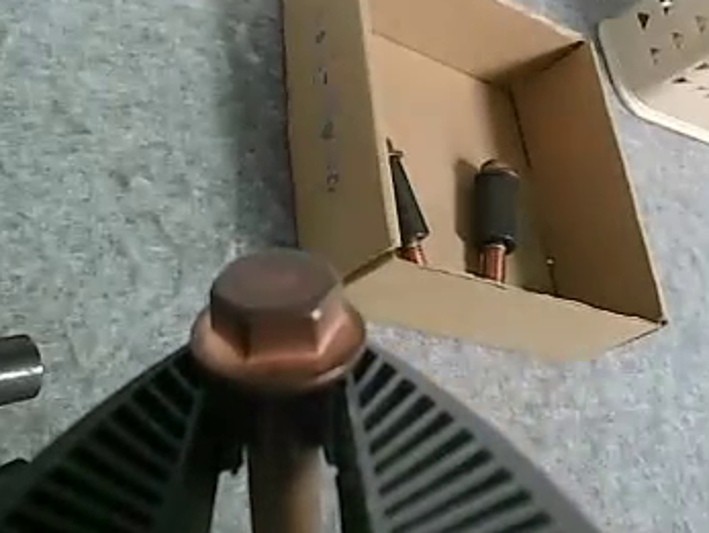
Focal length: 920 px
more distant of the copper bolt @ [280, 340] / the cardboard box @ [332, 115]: the cardboard box
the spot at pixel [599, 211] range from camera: 42.4 cm
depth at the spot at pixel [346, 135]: 33.4 cm
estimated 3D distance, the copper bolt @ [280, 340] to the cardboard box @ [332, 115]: 24.2 cm
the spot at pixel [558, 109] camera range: 45.7 cm
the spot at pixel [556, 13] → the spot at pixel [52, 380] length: 41.1 cm
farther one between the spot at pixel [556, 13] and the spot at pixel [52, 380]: the spot at pixel [556, 13]
